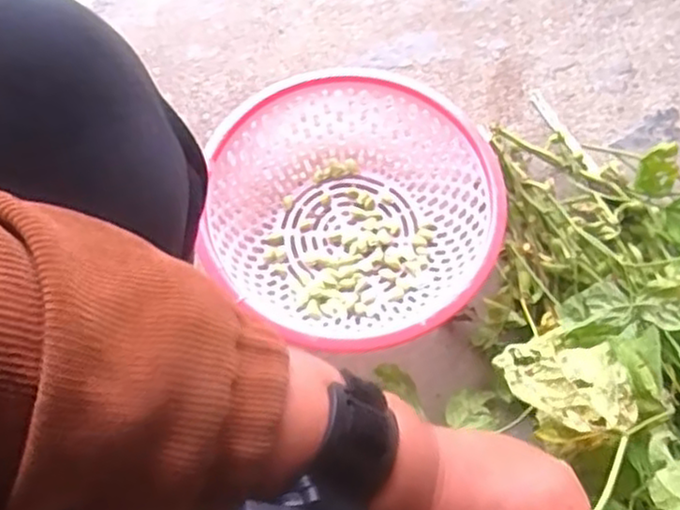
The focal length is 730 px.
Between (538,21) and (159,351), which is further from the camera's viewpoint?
(538,21)

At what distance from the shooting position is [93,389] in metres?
0.26

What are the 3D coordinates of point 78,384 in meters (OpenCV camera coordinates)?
(-0.089, 0.044, 0.256)

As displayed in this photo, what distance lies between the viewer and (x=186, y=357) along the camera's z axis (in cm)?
27.7

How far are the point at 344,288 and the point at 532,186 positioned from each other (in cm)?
20.7

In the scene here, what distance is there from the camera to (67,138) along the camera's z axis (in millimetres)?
330

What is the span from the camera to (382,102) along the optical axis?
727 millimetres

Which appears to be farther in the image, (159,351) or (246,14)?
(246,14)

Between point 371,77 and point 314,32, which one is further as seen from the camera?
point 314,32

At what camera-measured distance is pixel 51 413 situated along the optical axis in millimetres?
253

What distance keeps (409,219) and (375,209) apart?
37 mm

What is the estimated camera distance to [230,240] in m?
0.71

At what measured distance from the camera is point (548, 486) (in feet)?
1.12

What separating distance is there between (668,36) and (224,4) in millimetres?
537

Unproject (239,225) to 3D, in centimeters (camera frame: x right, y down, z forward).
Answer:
(-10.1, -3.0, 74.0)

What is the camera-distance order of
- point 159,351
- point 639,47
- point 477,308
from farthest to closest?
point 639,47, point 477,308, point 159,351

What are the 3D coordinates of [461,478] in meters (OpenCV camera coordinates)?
(0.054, 0.099, 0.326)

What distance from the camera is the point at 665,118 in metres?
0.81

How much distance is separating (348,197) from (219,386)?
0.50 meters

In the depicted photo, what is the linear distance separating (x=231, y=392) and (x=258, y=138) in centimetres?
49.1

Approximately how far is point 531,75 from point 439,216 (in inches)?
8.92

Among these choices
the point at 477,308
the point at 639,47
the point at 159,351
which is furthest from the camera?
the point at 639,47

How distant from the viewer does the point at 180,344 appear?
278 millimetres
